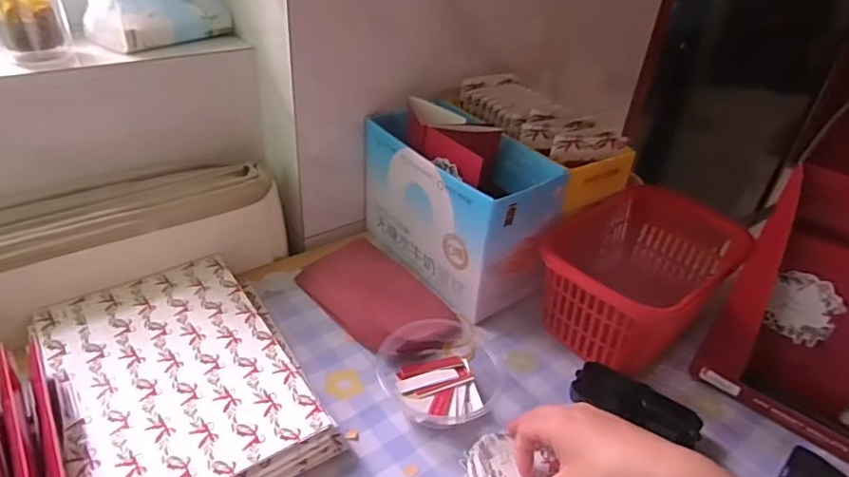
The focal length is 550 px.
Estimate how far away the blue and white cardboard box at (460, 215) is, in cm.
64.2
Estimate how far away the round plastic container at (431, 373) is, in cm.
52.1
